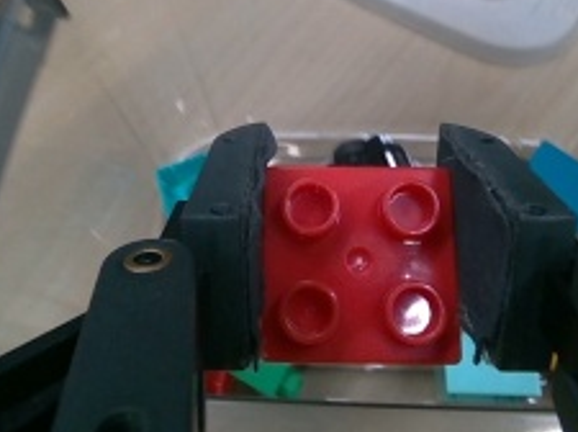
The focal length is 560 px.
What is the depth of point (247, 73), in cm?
26.2
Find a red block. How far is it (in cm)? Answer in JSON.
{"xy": [360, 253], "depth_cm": 9.3}
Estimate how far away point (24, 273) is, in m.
0.165
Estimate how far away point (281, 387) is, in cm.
22.1
